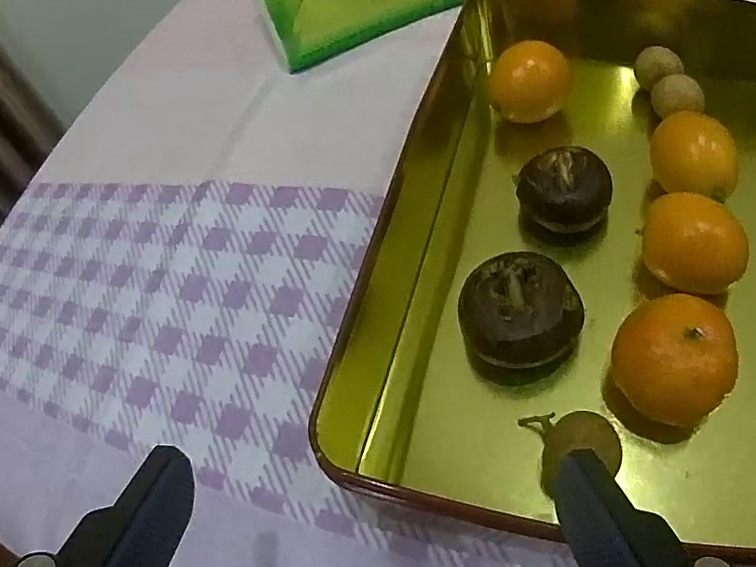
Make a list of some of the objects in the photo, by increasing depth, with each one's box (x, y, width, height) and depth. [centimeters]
orange fruit: [608, 293, 130, 135]; 14.2 cm
orange fruit: [641, 192, 108, 103]; 16.0 cm
dark brown water chestnut: [458, 252, 127, 126]; 17.0 cm
orange fruit: [650, 110, 89, 91]; 17.7 cm
dark brown water chestnut: [516, 146, 97, 88]; 19.3 cm
orange fruit: [487, 40, 86, 83]; 22.0 cm

